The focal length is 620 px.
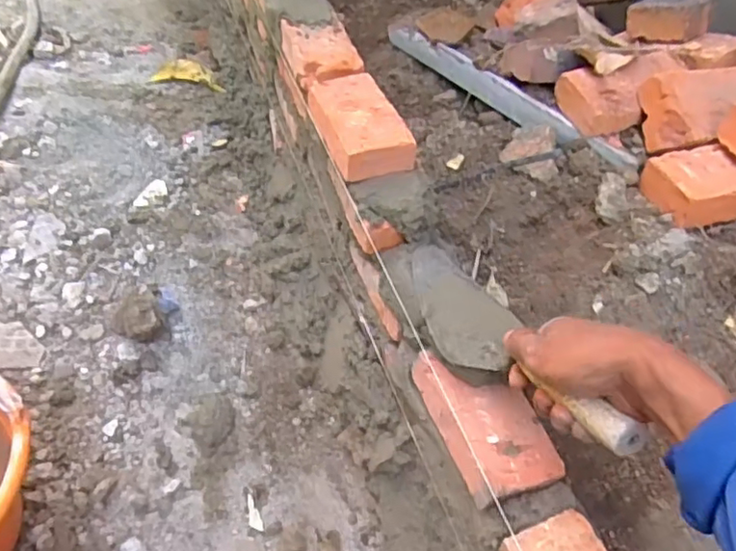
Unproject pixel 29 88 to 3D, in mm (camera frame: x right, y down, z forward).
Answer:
(-578, -320, 1054)

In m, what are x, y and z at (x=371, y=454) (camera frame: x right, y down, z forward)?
(0.004, 0.192, 0.662)

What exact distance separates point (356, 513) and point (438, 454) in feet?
0.413

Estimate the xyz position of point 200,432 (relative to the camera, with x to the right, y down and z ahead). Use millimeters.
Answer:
(-187, 175, 690)

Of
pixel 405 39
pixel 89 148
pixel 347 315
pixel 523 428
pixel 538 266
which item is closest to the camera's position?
pixel 523 428

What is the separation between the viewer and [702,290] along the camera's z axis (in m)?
0.571

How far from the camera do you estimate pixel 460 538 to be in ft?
1.848

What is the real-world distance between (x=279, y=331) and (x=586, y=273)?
386mm

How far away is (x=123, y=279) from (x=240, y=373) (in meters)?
0.217

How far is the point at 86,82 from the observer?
109.6 cm

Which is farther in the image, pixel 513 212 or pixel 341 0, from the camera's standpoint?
pixel 341 0

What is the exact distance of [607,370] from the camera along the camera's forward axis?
404mm

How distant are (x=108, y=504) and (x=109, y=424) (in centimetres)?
9.2

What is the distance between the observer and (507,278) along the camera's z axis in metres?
0.709

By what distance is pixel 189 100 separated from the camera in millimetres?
1080

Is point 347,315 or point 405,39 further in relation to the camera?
point 405,39

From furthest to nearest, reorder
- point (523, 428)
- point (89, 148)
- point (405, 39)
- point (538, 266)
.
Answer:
point (89, 148)
point (405, 39)
point (538, 266)
point (523, 428)

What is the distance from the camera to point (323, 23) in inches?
32.43

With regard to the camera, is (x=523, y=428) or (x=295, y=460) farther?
(x=295, y=460)

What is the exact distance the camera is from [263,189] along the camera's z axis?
939mm

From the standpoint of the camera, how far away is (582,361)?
41.6cm

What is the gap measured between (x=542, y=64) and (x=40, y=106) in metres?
0.801

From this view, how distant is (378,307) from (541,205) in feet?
0.724
